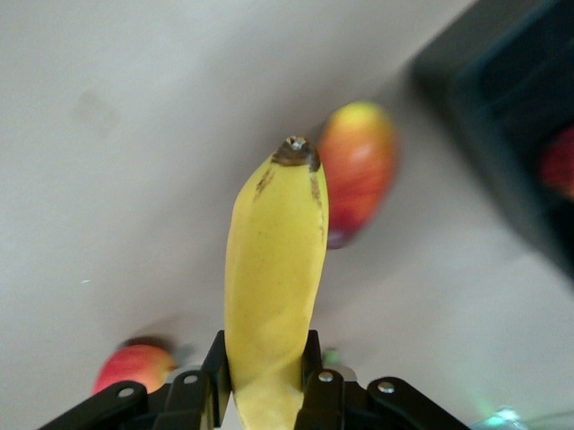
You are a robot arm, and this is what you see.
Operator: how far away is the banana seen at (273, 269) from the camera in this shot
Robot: It's 11.9 cm away.
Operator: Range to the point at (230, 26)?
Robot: I'd say 25.0 cm.
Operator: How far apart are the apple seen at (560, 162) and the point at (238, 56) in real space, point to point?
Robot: Approximately 28.8 cm.
